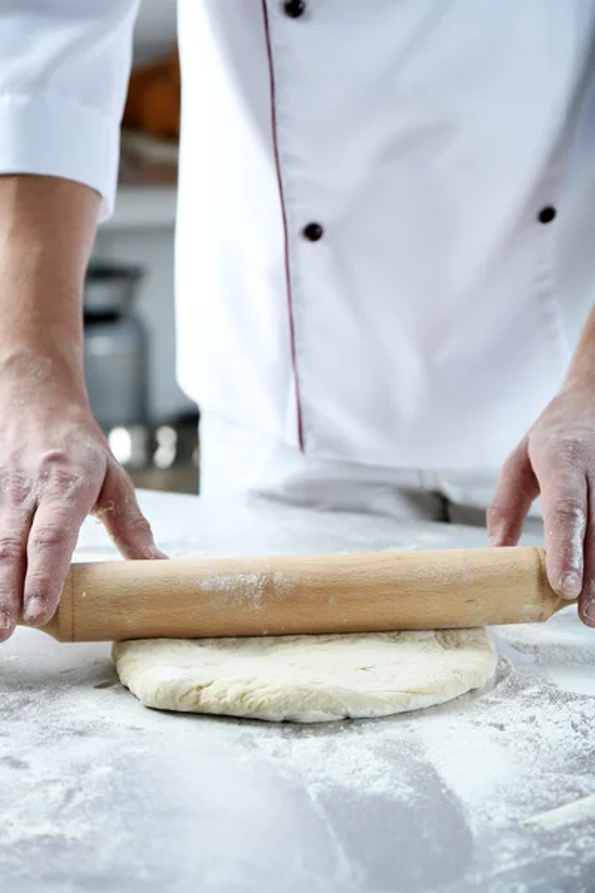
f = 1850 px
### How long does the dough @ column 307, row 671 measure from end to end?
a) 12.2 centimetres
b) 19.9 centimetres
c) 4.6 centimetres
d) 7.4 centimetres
b

